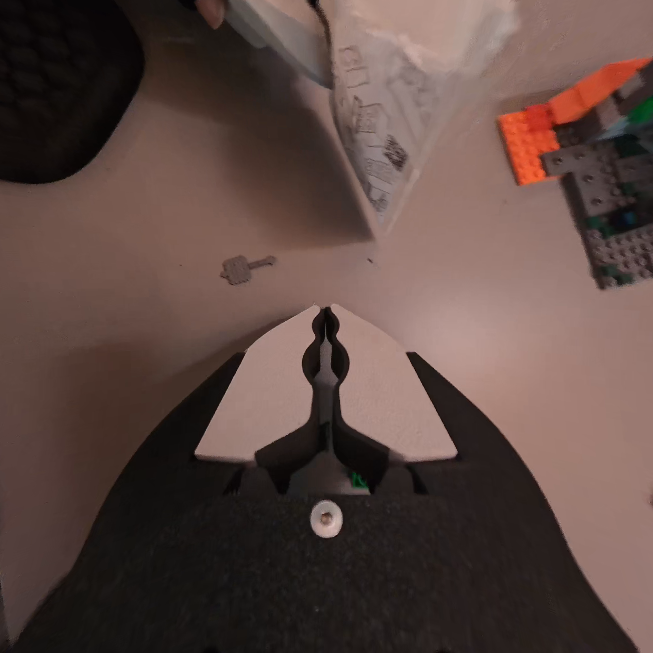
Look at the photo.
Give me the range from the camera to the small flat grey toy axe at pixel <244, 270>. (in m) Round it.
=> It's about 0.16 m away.
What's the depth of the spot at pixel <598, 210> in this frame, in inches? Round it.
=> 7 in from the camera.
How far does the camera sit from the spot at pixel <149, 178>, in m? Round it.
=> 0.17 m or so.
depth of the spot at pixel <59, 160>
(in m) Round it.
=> The depth is 0.15 m.
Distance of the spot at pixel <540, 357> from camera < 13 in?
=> yep
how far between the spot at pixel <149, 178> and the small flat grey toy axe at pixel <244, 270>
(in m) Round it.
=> That's roughly 0.08 m.
